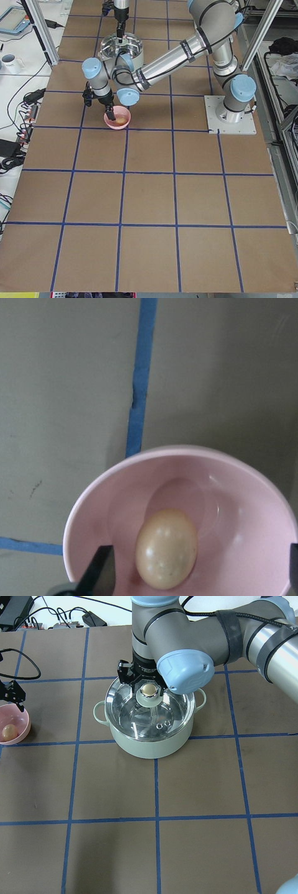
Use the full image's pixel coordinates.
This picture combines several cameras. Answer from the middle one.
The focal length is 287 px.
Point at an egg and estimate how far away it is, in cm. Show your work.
Location: (166, 548)
Edge pixels: (136, 546), (197, 553)
Span in the image = √((197 − 136)² + (553 − 546)²) = 61 px
Actual span ≈ 4.3 cm
Depth = focal length × actual span / span in the image = 287 × 4.3 / 61 = 20.2 cm
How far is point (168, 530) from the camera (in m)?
0.193
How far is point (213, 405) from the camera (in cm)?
19.3
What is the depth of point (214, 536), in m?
0.216
